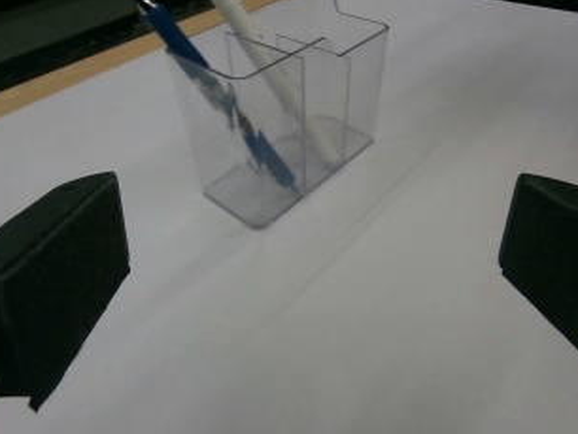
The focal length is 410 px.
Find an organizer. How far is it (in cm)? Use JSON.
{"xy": [305, 99], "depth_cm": 22.4}
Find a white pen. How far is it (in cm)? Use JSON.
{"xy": [272, 76], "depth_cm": 19.7}
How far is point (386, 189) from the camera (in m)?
0.278
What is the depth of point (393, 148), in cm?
31.0
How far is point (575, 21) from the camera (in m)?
0.443
